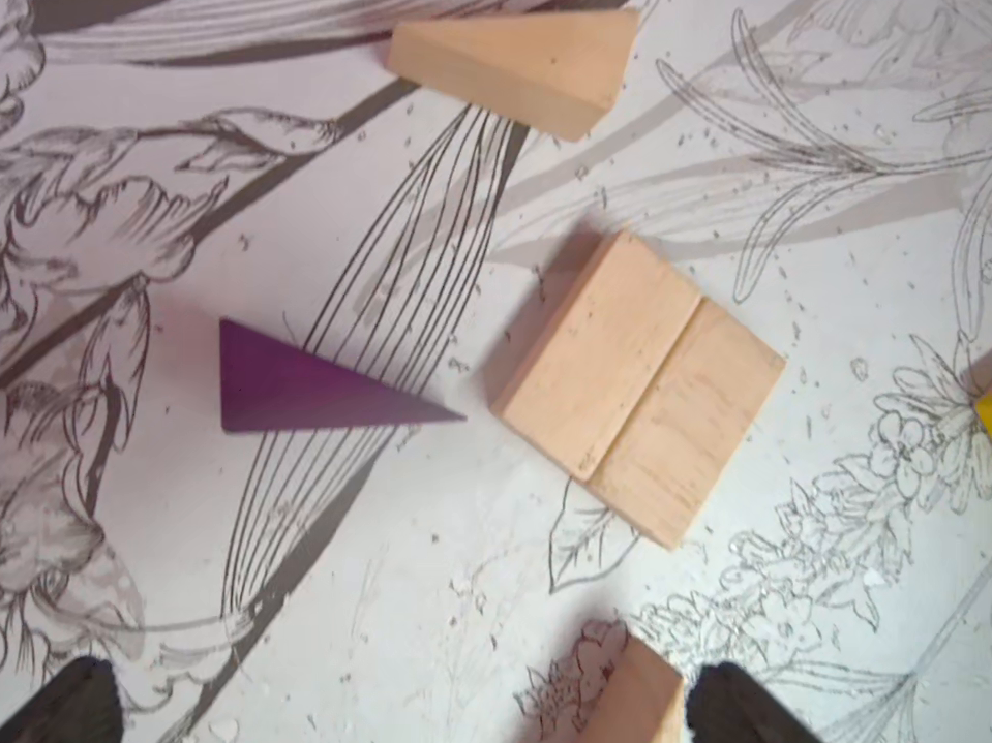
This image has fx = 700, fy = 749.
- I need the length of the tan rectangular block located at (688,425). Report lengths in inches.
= 2
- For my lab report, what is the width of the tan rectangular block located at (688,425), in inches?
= 1
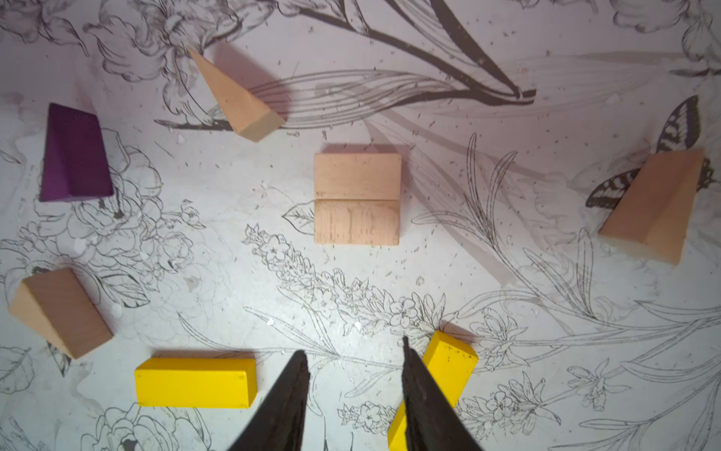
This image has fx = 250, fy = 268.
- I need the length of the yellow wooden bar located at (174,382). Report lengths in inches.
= 4
